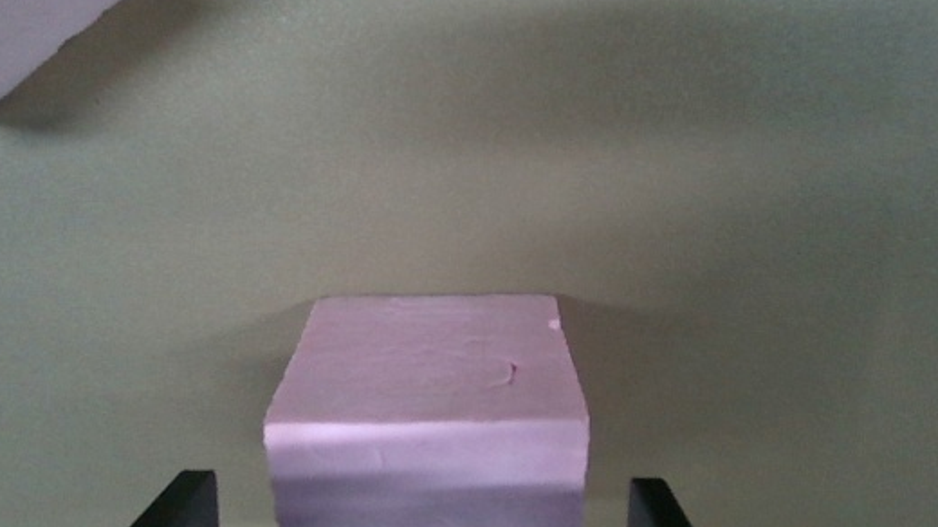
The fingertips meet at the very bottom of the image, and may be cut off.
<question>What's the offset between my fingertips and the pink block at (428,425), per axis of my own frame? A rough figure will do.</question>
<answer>0.00m to the right / 0.03m up / 0.03m back.</answer>
